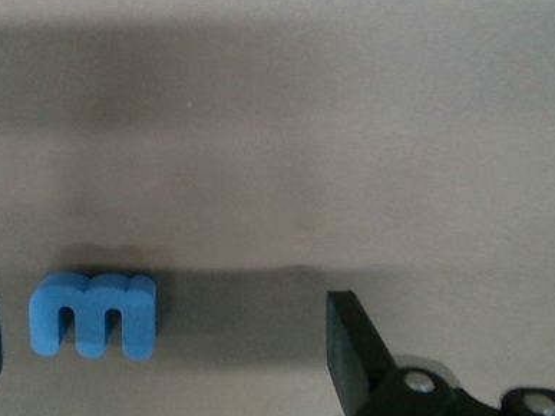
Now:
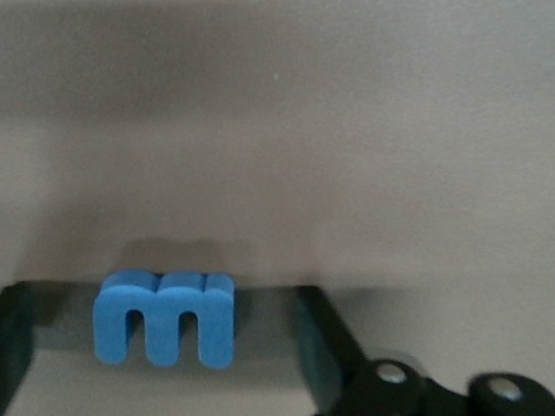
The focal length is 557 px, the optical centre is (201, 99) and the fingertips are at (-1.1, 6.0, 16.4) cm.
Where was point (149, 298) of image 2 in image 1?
[79, 297]
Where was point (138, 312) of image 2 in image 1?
[69, 308]
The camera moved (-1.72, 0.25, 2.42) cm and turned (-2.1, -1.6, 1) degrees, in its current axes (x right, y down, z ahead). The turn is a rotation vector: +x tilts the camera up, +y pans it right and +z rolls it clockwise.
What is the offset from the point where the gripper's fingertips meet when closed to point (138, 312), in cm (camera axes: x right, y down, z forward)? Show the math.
In image 1: (69, 308)
Lens distortion: small
Corrected for the turn = (69, 308) rotated by (2.1, 1.6, -1) degrees = (90, 286)
Shift in x = 90 - 138 = -48 px
Pixels from centre = 90 - 201 = -111 px
Depth = (focal length * move right - pixels from centre * move ahead) / shift = (557 * (-1.72) - (-111) * 2.42) / (-48) = (-958.04 - (-268.62)) / (-48) = -689.42 / (-48) = 14.4 cm
Right of the camera = (x - centre x) * depth / focal length = (138 - 201) * 14.4 / 557 = -1.6 cm
Down from the camera = (y - centre y) * depth / focal length = (312 - 99) * 14.4 / 557 = 5.5 cm
Offset = (right, down, depth) - fingertips = (-1.6, 5.5, 14.4) - (-1.1, 6.0, 16.4) = (-0.5, -0.5, -2.0) cm
Is that point where the fingertips would close? yes
